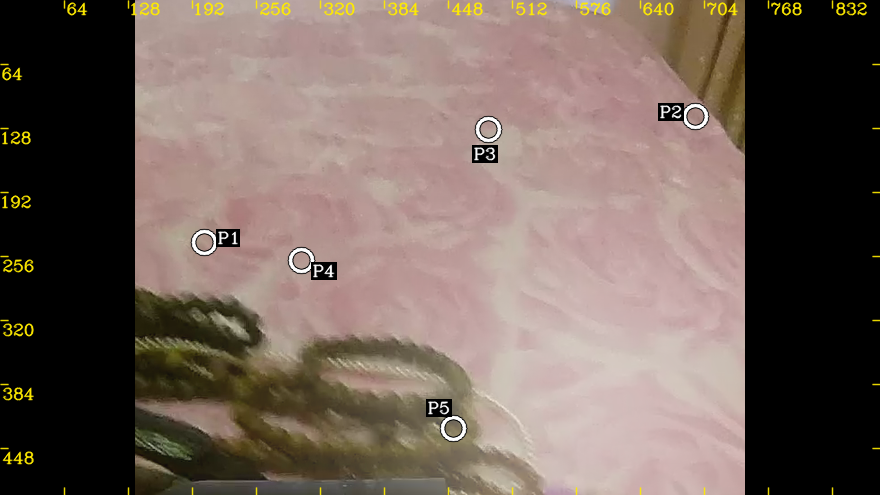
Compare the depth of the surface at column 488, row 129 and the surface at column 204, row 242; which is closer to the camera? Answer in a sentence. The surface at column 204, row 242 is nearer.
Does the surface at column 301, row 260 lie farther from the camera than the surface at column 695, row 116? no
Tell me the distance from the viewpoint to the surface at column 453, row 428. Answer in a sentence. I'd say 8.3 in.
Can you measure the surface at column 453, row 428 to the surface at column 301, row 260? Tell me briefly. Close to 5.1 in.
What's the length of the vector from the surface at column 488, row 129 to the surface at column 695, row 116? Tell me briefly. About 11.4 in apart.
